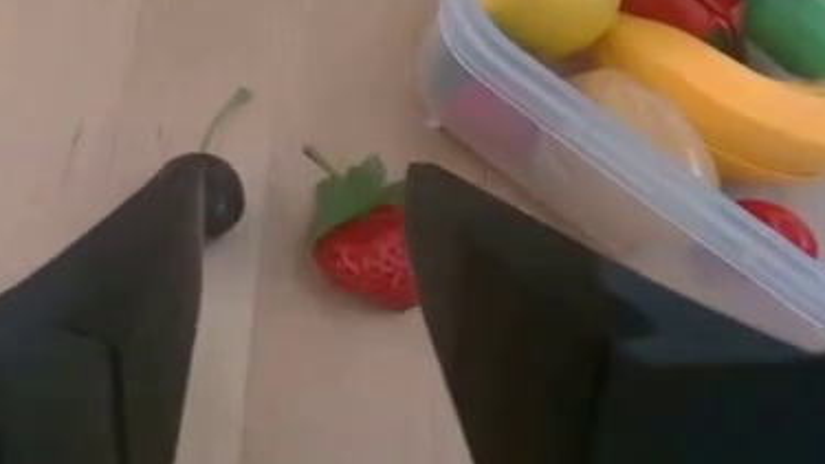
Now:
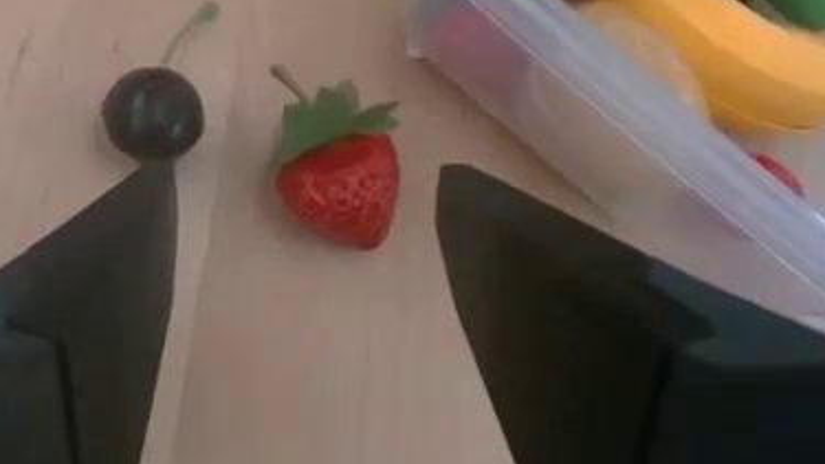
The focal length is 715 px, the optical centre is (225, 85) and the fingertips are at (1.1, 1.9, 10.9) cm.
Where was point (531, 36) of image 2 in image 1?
[535, 109]
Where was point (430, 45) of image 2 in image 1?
[447, 115]
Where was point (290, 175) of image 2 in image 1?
[326, 247]
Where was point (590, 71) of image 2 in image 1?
[591, 138]
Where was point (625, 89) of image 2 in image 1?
[626, 155]
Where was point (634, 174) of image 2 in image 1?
[646, 227]
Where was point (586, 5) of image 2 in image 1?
[589, 73]
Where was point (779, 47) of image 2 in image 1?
[775, 100]
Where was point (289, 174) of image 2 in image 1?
[325, 246]
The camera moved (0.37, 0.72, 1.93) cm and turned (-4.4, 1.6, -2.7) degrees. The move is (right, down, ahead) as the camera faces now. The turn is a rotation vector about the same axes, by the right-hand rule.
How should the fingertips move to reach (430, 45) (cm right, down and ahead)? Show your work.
Same point in image 1: (447, 115)
Lens distortion: small
With the camera's turn undone = (447, 115) rotated by (4.4, -1.6, 2.7) degrees = (425, 70)
Disparity in y = 70 − 45 = 25 px
Pixels from centre = 70 − 85 = -15 px
Depth = (focal length × move down − pixels from centre × move ahead) ÷ disparity = (715 × 0.72 − (-15) × 1.93) ÷ 25 = (514.8 − (-28.95)) ÷ 25 = 543.75 ÷ 25 = 21.8 cm
Right of the camera = (x − centre x) × depth ÷ focal length = (430 − 225) × 21.8 ÷ 715 = 6.3 cm
Down from the camera = (y − centre y) × depth ÷ focal length = (45 − 85) × 21.8 ÷ 715 = -1.2 cm
From the fingertips = (right, down, depth) − fingertips = (6.3, -1.2, 21.8) − (1.1, 1.9, 10.9) = (5.2, -3.1, 10.9) cm
Between the fingers? no
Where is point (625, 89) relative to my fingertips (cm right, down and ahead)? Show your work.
Same point in image 1: (626, 155)
Lens distortion: small
With the camera's turn undone = (626, 155) rotated by (4.4, -1.6, 2.7) degrees = (596, 117)
Disparity in x = 596 − 625 = -29 px
Pixels from centre = 596 − 225 = 371 px
Depth = (focal length × move right − pixels from centre × move ahead) ÷ disparity = (715 × 0.37 − 371 × 1.93) ÷ (-29) = (264.55 − 716.03) ÷ (-29) = -451.48 ÷ (-29) = 15.6 cm
Right of the camera = (x − centre x) × depth ÷ focal length = (625 − 225) × 15.6 ÷ 715 = 8.7 cm
Down from the camera = (y − centre y) × depth ÷ focal length = (89 − 85) × 15.6 ÷ 715 = 0.1 cm
From the fingertips = (right, down, depth) − fingertips = (8.7, 0.1, 15.6) − (1.1, 1.9, 10.9) = (7.6, -1.8, 4.7) cm
Between the fingers? no
